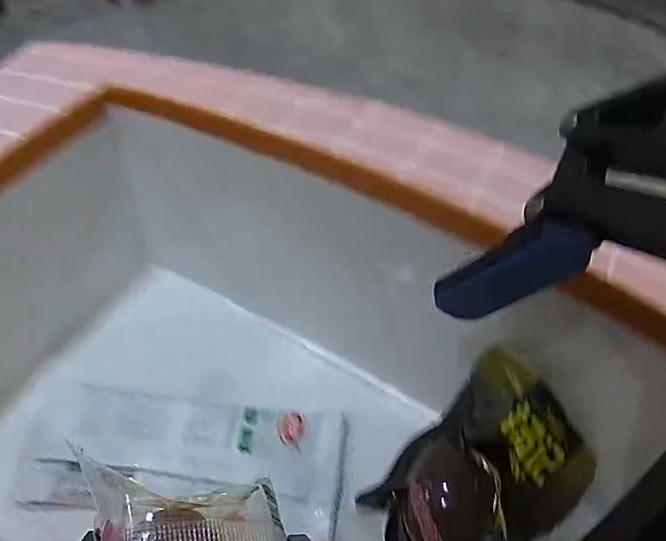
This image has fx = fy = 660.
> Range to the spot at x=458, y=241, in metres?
0.226 metres
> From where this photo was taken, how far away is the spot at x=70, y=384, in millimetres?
287 millimetres
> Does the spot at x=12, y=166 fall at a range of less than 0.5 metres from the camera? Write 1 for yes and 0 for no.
1
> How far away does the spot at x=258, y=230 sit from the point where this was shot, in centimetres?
28.4 centimetres
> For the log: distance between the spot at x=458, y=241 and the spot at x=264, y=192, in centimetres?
8.3 centimetres
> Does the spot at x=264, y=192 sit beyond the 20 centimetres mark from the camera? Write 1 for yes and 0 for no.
1
